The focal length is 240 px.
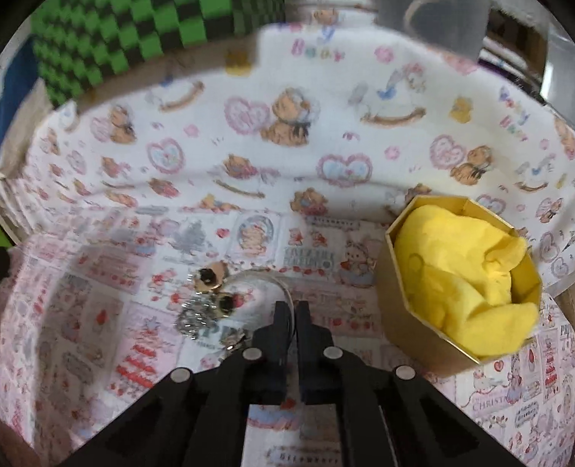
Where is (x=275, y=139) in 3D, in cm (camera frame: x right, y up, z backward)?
(-0.7, 5.9, -13.7)

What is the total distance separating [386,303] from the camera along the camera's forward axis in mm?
125

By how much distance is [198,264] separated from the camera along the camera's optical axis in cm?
16.3

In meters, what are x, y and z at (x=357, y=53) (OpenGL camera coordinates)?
(0.035, 0.094, -0.090)

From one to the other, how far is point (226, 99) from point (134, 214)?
0.157 meters

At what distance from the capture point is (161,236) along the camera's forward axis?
0.182m

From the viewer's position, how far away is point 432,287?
0.100 m

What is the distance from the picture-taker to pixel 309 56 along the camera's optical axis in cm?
9.6

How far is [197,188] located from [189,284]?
81 millimetres

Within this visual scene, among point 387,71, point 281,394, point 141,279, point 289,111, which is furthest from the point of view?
point 141,279

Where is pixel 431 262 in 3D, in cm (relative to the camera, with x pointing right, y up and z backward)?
(9.5, -1.8, -13.2)

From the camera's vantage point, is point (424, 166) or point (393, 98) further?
point (424, 166)

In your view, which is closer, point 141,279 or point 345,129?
point 345,129

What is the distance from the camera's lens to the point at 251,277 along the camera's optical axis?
0.155m

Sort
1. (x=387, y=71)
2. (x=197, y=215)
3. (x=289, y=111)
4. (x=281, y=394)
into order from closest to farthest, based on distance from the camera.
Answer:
(x=281, y=394)
(x=387, y=71)
(x=289, y=111)
(x=197, y=215)

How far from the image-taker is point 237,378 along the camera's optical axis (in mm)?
59

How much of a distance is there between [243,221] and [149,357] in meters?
0.126

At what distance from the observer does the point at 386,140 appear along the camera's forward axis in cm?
12.7

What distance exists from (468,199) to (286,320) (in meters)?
0.162

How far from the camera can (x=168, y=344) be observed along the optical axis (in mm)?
123

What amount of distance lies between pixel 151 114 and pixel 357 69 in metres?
0.135

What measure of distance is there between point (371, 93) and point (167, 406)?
0.160 metres
